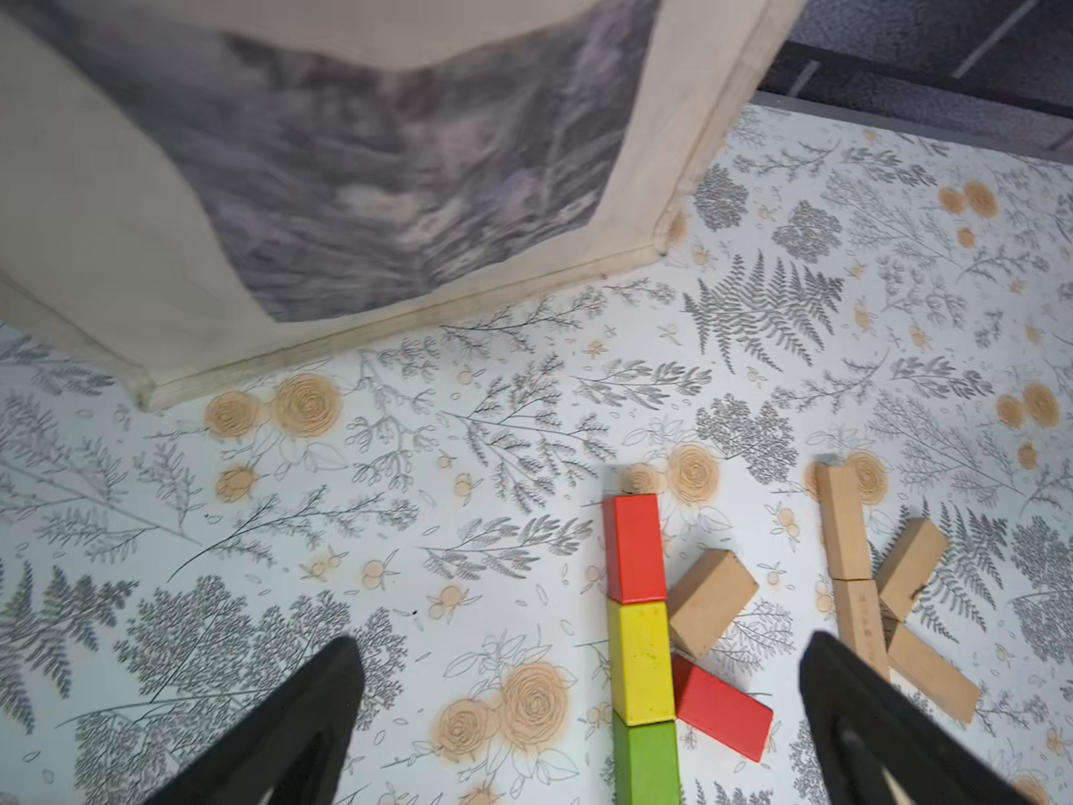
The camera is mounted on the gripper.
Before I go further, how long is the plain wooden block at (x=709, y=596) (centimetres)? Just the number.
6.3
I want to know how far the plain wooden block at (x=709, y=596) is from the camera. [centimetres] Just the number.
27.9
